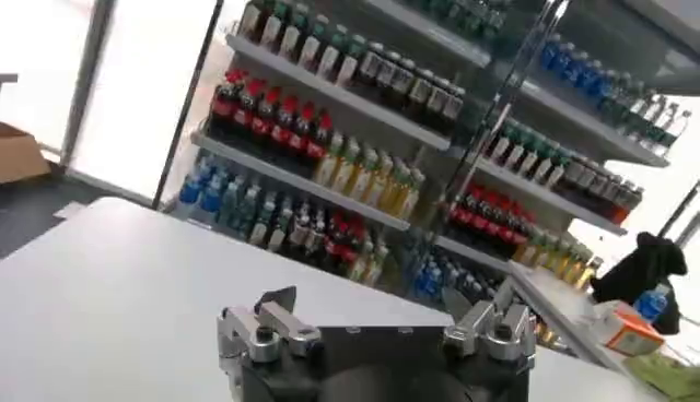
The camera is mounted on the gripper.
### Am I right that the point at (126, 109) is closer to the camera than the point at (341, 64), or not? True or false?
false

### the depth at the point at (50, 110) (feet)? Reply in plain English.
Seen from the camera, the point at (50, 110) lies at a depth of 5.7 feet.

### The point at (601, 344) or the point at (471, 211), which one's closer? Reply in plain English.
Of the point at (601, 344) and the point at (471, 211), the one nearer the lens is the point at (601, 344).

### How far away from the viewer does the point at (515, 132) sit (feet)? Reply in plain English.
In this image, the depth of the point at (515, 132) is roughly 4.8 feet.

### Distance, the point at (471, 211) to the point at (126, 109) (feet)? Reply in plain English.
Between the point at (471, 211) and the point at (126, 109), the distance is 5.6 feet.

